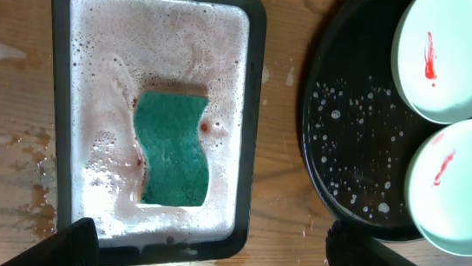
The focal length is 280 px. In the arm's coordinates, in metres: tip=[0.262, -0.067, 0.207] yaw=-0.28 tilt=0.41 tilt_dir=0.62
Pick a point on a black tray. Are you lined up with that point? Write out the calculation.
Black tray: pixel (157, 254)
Spot straight below the gripper: (162, 142)
Error right in the picture ≈ -0.007 m
Error up in the picture ≈ -0.122 m
Picture right, in the arm's axes = (cos(yaw), sin(yaw)) = (cos(-0.28), sin(-0.28)) = (0.961, -0.276)
Picture up, in the arm's axes = (-sin(yaw), cos(yaw)) = (0.276, 0.961)
Move = error right * picture right + error up * picture up = -0.007 * (0.961, -0.276) + (-0.122) * (0.276, 0.961) = (-0.040, -0.115) m
New position = tip + move = (0.262, -0.067) + (-0.040, -0.115) = (0.222, -0.182) m
Distance to move = sqrt((-0.040)^2 + (-0.115)^2) = 0.122 m
Lined up (within 0.02 m)? 0.122 >= 0.02, so no
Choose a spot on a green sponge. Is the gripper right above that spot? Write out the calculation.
Green sponge: pixel (167, 116)
Spot straight below the gripper: (162, 142)
Error right in the picture ≈ 0.005 m
Error up in the picture ≈ 0.024 m
Picture right, in the arm's axes = (cos(yaw), sin(yaw)) = (cos(-0.28), sin(-0.28)) = (0.961, -0.276)
Picture up, in the arm's axes = (-sin(yaw), cos(yaw)) = (0.276, 0.961)
Move = error right * picture right + error up * picture up = 0.005 * (0.961, -0.276) + 0.024 * (0.276, 0.961) = (0.011, 0.022) m
New position = tip + move = (0.262, -0.067) + (0.011, 0.022) = (0.273, -0.045) m
Distance to move = sqrt(0.011^2 + 0.022^2) = 0.025 m
Lined up (within 0.02 m)? 0.025 >= 0.02, so no
